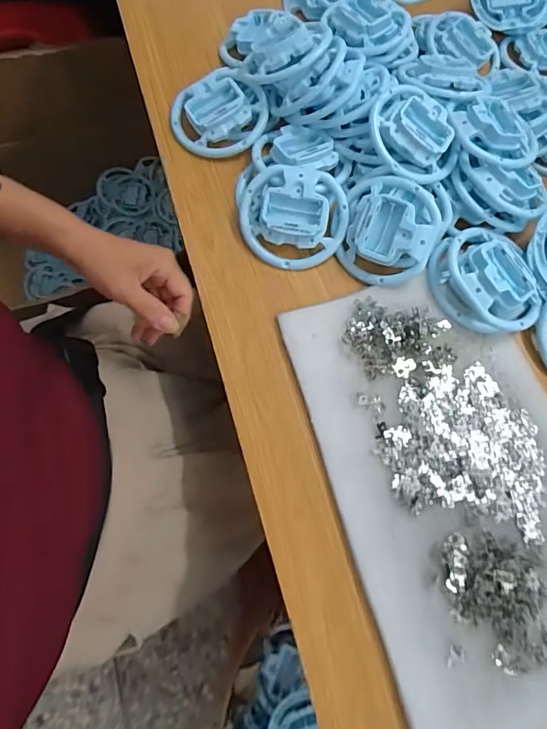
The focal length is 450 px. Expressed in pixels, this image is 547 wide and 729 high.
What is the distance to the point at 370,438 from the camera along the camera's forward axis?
0.399 meters

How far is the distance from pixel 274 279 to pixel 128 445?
19.4 centimetres

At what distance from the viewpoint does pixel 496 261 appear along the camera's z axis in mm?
395

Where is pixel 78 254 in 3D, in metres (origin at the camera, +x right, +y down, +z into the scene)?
(-0.158, -0.095, 0.371)

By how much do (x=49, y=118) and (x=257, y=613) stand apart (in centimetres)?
91.5

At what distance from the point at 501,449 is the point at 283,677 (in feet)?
1.659

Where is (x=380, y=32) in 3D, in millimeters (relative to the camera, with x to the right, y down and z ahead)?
(117, -365, 414)

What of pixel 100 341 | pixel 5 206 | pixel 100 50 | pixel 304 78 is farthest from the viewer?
pixel 100 50

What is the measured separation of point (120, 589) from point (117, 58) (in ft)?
2.548

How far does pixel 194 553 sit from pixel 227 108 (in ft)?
1.450

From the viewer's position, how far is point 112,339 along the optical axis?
1.636 feet

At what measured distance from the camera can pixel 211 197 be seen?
0.442 metres

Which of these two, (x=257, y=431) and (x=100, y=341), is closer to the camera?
(x=257, y=431)

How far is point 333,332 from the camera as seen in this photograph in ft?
1.344

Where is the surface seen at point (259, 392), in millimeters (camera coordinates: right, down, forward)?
(-10, 15, 407)

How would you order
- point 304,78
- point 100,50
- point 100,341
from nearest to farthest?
point 304,78, point 100,341, point 100,50

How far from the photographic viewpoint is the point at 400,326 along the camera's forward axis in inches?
15.97

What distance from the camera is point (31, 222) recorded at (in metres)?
0.360

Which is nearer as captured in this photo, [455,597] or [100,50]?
[455,597]

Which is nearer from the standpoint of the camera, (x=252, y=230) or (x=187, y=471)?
(x=252, y=230)

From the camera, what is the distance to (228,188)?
1.438 ft

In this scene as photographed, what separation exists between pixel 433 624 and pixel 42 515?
0.899ft

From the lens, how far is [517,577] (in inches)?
14.78
